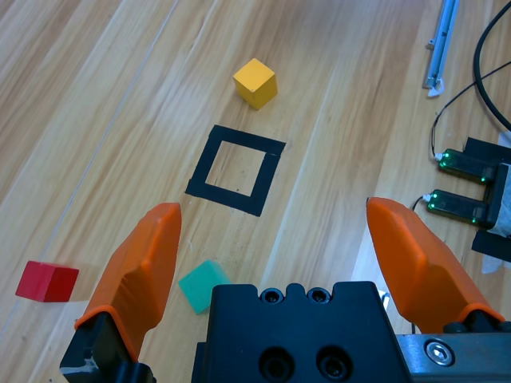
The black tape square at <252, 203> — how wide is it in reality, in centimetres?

roughly 10 centimetres

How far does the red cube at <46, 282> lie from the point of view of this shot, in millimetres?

roughly 352 millimetres

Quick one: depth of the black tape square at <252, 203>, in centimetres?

roughly 38 centimetres

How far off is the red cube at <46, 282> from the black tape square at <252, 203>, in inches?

roughly 10 inches

